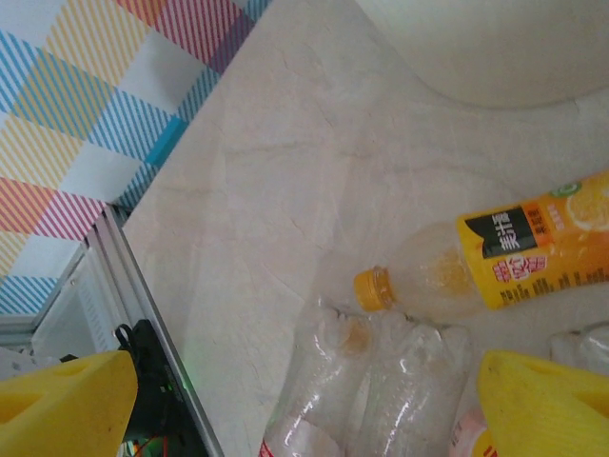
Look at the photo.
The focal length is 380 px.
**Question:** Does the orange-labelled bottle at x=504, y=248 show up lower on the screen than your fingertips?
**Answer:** No.

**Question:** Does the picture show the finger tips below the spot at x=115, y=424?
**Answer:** No.

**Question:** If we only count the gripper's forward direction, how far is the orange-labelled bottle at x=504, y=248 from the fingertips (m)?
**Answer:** 0.112 meters.

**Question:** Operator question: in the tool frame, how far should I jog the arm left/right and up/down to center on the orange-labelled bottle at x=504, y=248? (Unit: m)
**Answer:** Right: 0.111 meters, down: 0.027 meters.

